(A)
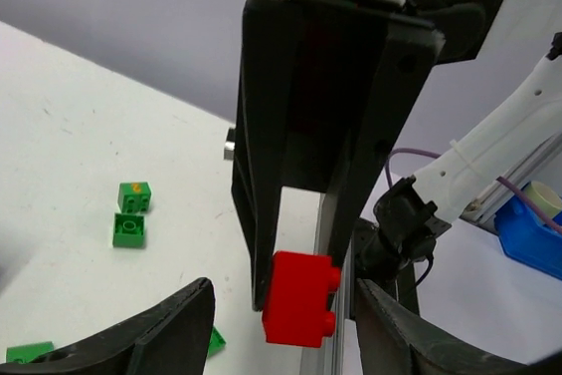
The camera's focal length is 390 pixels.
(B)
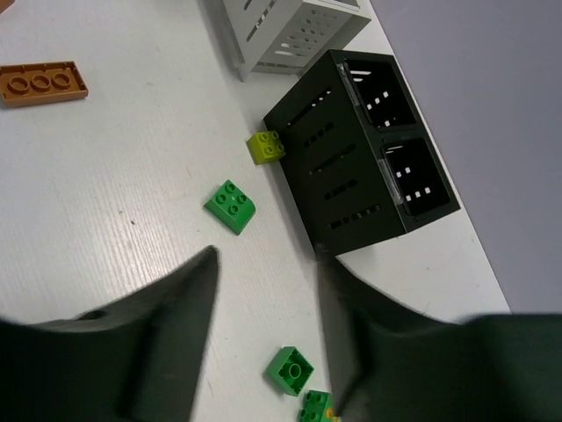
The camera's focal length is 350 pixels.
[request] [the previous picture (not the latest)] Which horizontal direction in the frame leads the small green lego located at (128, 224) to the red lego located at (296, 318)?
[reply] Right
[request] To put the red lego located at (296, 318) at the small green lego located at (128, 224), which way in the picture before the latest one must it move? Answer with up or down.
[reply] Up
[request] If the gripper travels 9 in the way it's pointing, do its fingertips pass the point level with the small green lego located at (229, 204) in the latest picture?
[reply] Yes
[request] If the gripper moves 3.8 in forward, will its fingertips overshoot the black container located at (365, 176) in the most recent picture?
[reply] No
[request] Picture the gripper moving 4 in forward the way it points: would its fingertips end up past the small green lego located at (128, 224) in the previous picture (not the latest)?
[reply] No
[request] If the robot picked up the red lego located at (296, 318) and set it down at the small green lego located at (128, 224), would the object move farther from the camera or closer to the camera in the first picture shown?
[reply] Farther
